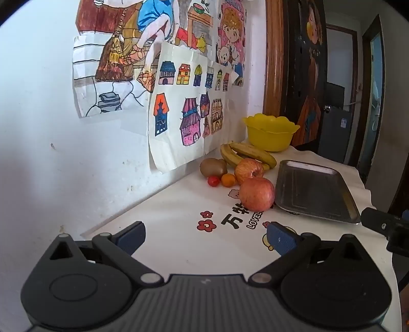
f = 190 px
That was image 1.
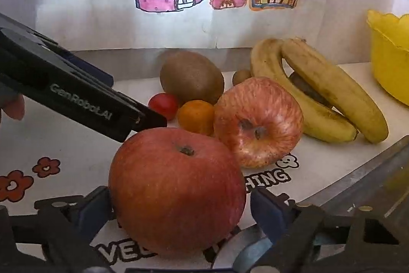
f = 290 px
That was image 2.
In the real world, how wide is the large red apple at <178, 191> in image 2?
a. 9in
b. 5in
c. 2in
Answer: c
